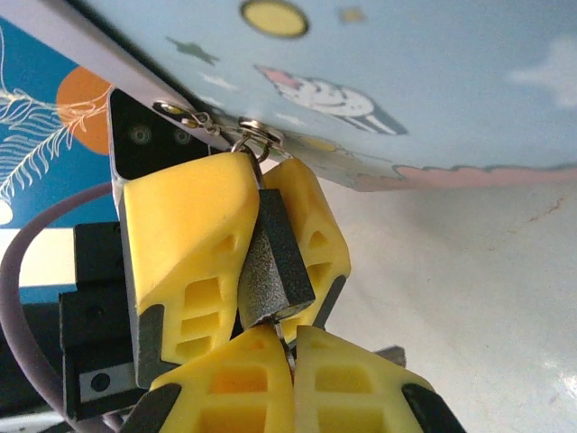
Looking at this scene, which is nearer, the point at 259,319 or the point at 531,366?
the point at 259,319

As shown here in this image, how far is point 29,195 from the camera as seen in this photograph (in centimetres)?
62.1

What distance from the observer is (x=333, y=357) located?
73 mm

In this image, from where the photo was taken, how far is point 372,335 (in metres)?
0.23

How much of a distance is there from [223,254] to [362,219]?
173 mm

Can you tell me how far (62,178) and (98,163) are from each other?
0.07 m

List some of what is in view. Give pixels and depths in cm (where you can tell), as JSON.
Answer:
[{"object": "padlock", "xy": [274, 262], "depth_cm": 7.4}, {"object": "pale blue cartoon tin", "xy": [434, 82]}, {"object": "key", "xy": [279, 329], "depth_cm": 8.5}]

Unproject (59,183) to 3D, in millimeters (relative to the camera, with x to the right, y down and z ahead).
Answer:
(-403, -59, 624)

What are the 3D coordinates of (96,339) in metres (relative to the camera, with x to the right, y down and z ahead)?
(-0.066, 0.043, 0.121)

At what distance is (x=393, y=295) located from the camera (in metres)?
0.21

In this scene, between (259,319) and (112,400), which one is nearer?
(259,319)

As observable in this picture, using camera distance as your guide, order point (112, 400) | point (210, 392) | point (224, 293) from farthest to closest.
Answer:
point (112, 400), point (224, 293), point (210, 392)

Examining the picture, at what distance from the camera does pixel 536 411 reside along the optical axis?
123mm

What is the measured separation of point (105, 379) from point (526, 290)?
0.493 ft

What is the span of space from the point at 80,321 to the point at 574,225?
0.547 ft

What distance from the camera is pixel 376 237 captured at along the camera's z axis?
0.734 feet

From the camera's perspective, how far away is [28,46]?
1.792 ft

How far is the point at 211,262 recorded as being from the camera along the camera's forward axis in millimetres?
80
